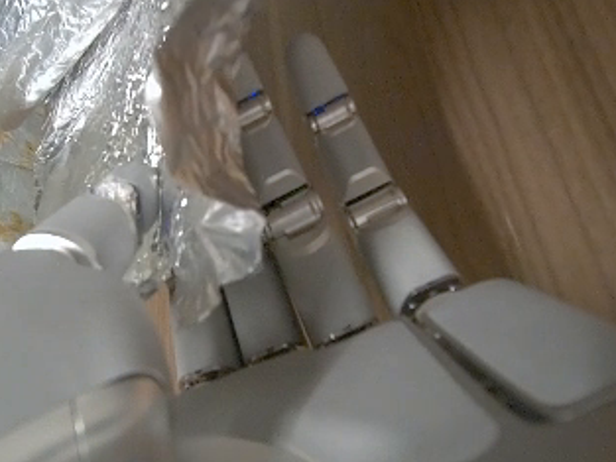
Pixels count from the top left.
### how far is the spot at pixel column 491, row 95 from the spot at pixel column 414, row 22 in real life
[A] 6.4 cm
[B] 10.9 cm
A

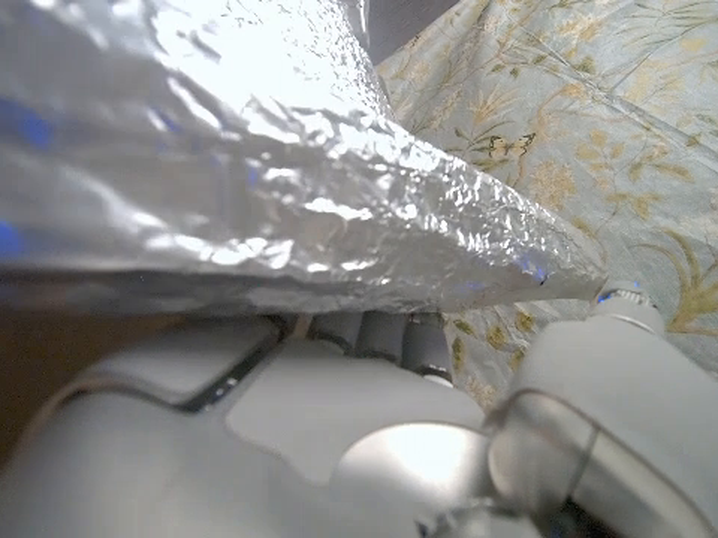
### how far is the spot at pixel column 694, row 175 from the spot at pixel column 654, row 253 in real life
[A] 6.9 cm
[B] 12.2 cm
B

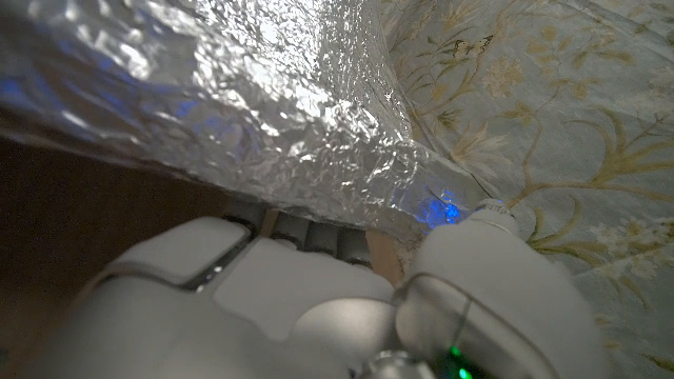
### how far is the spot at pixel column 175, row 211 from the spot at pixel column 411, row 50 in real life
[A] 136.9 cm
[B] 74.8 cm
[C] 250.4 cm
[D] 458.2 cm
B

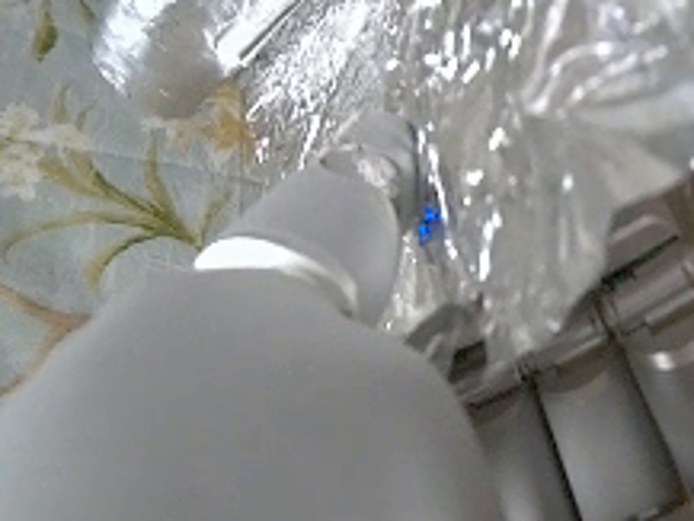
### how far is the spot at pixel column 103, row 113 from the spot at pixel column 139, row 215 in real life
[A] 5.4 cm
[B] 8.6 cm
B

